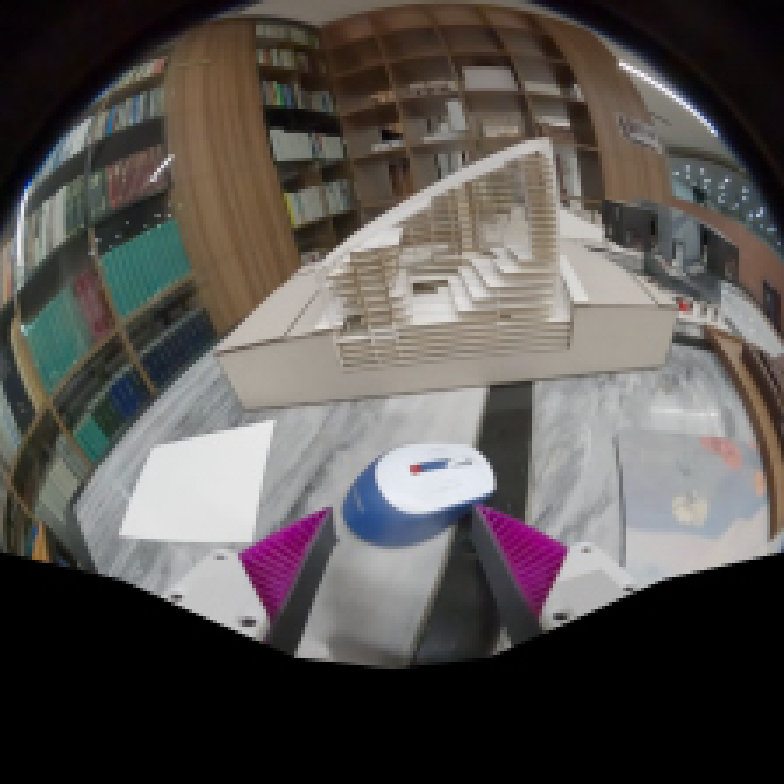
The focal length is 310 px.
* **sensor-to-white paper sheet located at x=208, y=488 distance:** 25.7 centimeters.
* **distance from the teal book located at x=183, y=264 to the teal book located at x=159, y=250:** 15.7 centimeters.
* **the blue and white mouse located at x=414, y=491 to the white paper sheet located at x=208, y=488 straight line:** 21.4 centimeters.
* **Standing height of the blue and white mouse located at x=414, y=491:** 3.6 centimeters.
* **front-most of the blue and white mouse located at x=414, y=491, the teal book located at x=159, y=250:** The blue and white mouse.
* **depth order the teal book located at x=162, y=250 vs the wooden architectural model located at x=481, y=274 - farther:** The teal book.
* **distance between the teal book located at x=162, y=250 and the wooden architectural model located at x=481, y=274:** 137.7 centimeters.
